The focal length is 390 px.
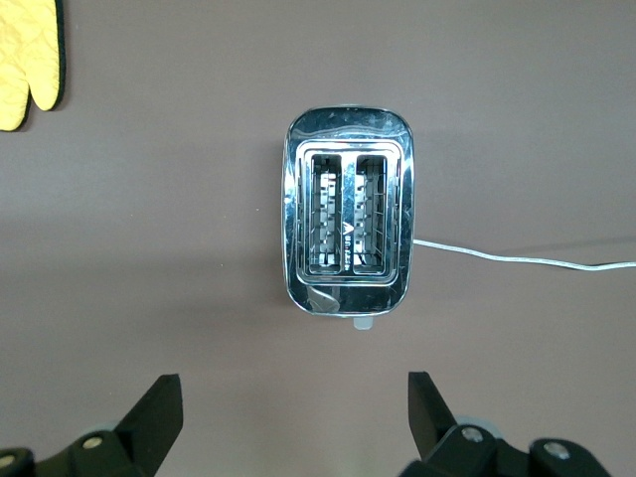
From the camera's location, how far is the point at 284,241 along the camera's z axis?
0.46 m

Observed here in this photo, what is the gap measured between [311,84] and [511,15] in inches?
12.79

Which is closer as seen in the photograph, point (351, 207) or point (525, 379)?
point (351, 207)

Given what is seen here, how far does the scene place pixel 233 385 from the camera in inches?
26.16

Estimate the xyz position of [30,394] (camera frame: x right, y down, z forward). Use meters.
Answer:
(-0.513, 0.272, 0.673)

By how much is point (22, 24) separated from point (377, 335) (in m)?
0.75

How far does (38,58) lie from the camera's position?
0.59 metres

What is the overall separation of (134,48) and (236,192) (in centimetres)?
27.8

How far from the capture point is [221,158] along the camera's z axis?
622 millimetres

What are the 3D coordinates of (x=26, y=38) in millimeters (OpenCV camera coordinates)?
(-456, -313, 592)

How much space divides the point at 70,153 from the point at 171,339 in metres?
0.35

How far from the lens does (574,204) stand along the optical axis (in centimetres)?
61.5

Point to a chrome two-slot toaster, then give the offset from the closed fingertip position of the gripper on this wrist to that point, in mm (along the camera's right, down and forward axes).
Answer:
(348, 224), offset (43, -78, 288)

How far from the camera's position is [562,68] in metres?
0.59

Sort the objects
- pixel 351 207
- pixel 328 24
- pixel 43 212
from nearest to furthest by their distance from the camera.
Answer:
1. pixel 351 207
2. pixel 328 24
3. pixel 43 212

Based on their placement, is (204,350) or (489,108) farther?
(204,350)

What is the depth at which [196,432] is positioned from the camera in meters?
0.68

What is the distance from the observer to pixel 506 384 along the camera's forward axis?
25.67 inches
